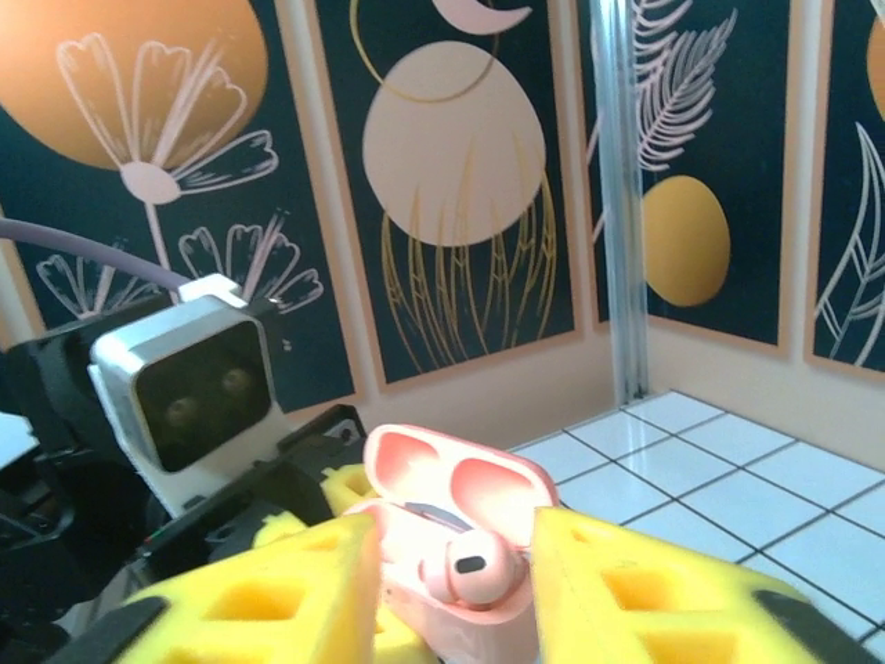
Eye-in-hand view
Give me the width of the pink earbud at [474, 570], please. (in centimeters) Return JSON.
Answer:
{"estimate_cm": 2.1}
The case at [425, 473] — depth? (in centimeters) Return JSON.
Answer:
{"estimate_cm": 15.1}
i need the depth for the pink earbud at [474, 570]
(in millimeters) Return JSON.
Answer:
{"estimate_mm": 116}
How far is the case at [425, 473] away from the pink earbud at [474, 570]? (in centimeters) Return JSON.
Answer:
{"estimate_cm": 3.9}
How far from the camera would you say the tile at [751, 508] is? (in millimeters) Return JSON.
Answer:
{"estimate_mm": 554}
